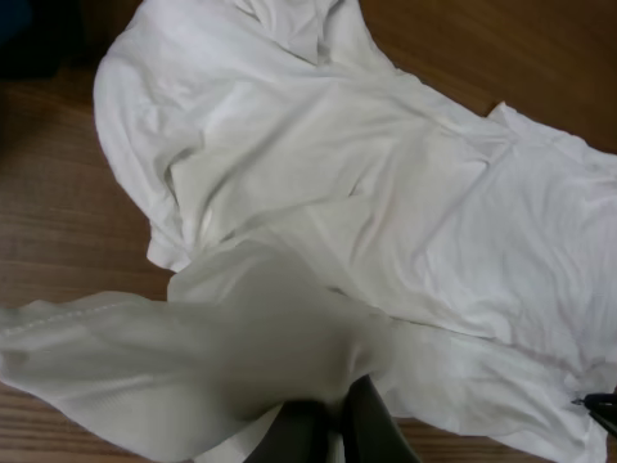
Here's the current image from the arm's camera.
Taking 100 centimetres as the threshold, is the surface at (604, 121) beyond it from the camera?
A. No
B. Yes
A
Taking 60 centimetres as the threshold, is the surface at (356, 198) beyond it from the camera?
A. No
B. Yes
A
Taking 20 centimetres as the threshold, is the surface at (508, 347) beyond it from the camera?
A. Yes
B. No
A
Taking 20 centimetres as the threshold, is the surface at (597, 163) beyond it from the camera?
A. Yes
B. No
A
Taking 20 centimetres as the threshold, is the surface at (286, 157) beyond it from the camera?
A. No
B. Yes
B
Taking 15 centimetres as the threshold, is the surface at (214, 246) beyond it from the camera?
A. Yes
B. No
A
